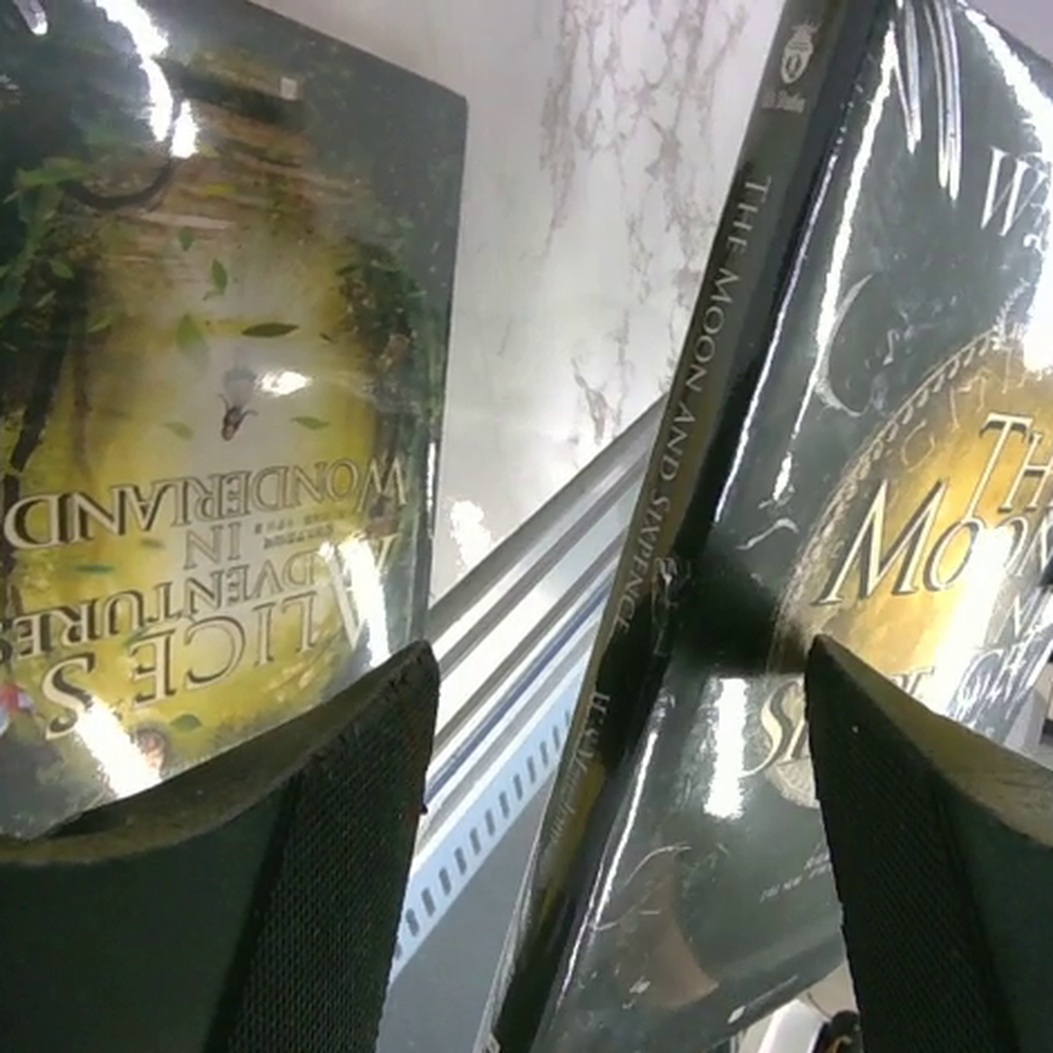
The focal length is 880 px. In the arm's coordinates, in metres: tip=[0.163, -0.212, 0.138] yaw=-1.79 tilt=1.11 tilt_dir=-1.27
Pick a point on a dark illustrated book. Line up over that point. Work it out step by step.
Dark illustrated book: pixel (175, 211)
Where the gripper would land: (615, 650)
Gap right in the picture ~ 0.014 m (measured in the arm's xy plane; from this camera angle, the point appears left of the landing spot)
Gap up in the picture ~ 0.067 m
Picture right, in the arm's axes = (cos(yaw), sin(yaw)) = (cos(-1.79), sin(-1.79)) = (-0.217, -0.976)
Picture up, in the arm's axes = (-sin(yaw), cos(yaw)) = (0.976, -0.217)
Move = gap right * picture right + gap up * picture up = 0.014 * (-0.217, -0.976) + 0.067 * (0.976, -0.217) = (0.062, -0.028) m
New position = tip + move = (0.163, -0.212) + (0.062, -0.028) = (0.225, -0.240) m
Distance to move = sqrt(0.062**2 + (-0.028)**2) = 0.068 m
Lined up already (within 0.02 m)? 0.068 >= 0.02, so no
